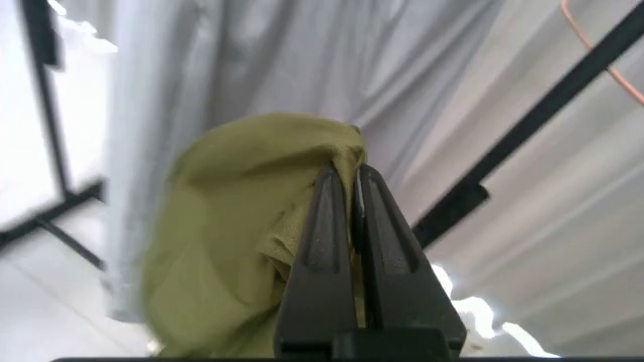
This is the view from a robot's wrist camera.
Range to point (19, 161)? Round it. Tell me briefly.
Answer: Point (19, 161) appears at a camera distance of 94 centimetres.
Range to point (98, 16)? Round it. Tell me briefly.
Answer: Point (98, 16) appears at a camera distance of 132 centimetres.
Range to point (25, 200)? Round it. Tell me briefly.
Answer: Point (25, 200) appears at a camera distance of 87 centimetres.
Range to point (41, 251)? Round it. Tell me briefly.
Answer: Point (41, 251) appears at a camera distance of 81 centimetres.
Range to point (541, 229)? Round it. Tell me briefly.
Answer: Point (541, 229) appears at a camera distance of 103 centimetres.
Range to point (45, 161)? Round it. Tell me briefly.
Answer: Point (45, 161) appears at a camera distance of 97 centimetres.
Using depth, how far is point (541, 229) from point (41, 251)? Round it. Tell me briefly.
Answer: The Euclidean distance from point (541, 229) to point (41, 251) measures 143 centimetres.
